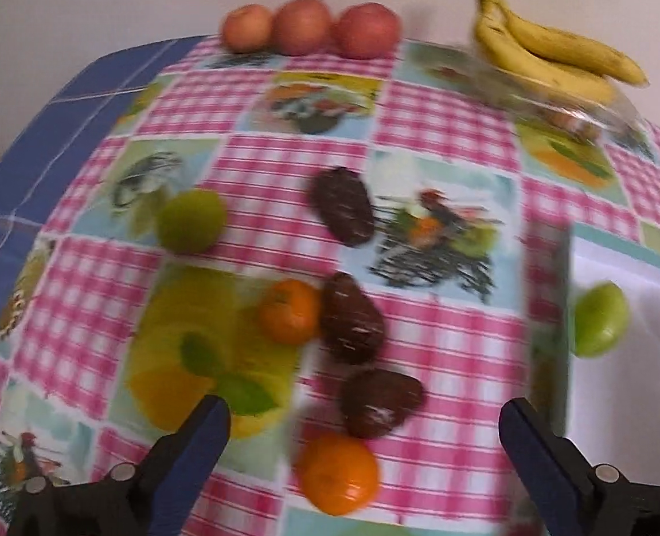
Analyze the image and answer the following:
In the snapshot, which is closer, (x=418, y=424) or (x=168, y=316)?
(x=418, y=424)

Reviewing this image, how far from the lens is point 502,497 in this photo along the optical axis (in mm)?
140

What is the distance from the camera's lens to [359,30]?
31.8cm

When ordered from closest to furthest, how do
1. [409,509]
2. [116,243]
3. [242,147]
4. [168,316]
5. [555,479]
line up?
[555,479], [409,509], [168,316], [116,243], [242,147]

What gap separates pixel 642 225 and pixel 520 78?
6.67 inches

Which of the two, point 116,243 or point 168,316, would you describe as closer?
point 168,316

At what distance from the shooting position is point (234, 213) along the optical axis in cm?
24.2

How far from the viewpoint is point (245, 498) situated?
0.149m

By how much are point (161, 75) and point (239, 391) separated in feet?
1.319

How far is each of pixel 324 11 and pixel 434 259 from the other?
1.068ft

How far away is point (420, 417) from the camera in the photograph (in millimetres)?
167

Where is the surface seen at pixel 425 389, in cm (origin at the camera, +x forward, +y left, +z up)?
(17.5, -5.0, -6.4)

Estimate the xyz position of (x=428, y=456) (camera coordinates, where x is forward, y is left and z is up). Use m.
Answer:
(0.156, -0.049, -0.096)

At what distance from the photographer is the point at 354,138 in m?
0.270

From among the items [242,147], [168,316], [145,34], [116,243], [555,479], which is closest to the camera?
[555,479]

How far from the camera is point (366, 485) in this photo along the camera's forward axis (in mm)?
127

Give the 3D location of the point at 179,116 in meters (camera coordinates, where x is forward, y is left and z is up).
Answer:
(0.308, 0.152, 0.154)

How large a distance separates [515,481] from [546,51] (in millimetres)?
368

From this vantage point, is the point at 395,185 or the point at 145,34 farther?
the point at 145,34

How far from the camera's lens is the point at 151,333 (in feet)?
0.650

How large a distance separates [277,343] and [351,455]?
0.258ft

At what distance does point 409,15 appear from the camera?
363mm

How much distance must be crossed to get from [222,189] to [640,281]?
33.3cm
